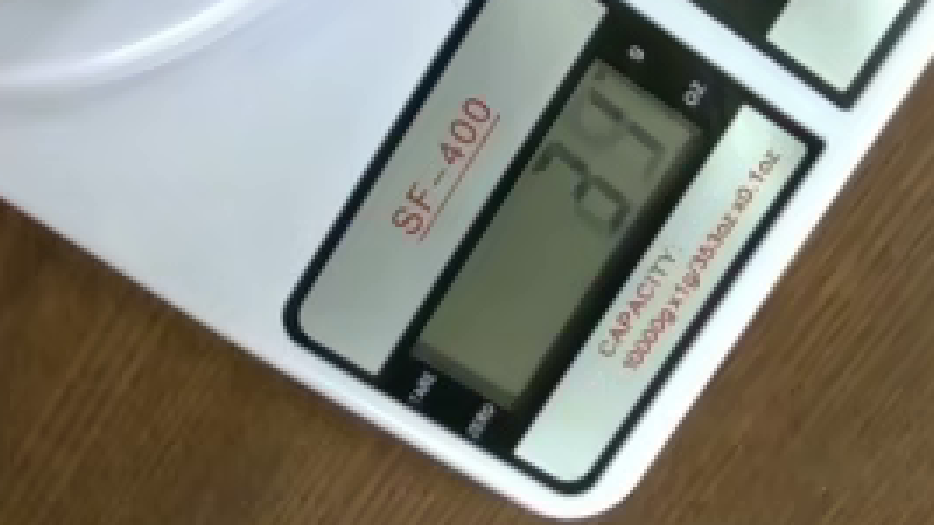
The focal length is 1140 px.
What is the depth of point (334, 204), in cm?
16.8
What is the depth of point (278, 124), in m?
0.16
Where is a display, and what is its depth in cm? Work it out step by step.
Pixel: (613, 152)
Edges: (467, 384), (647, 96)
Size in the image = √((647 − 467)² + (384 − 96)²) = 340 px
Physical size ≈ 5.1 cm
Distance from the camera = focal length × physical size / size in the image = 1140 × 5.1 / 340 = 17.1 cm
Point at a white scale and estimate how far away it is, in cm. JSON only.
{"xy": [449, 96], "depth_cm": 16.5}
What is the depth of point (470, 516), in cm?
20.1
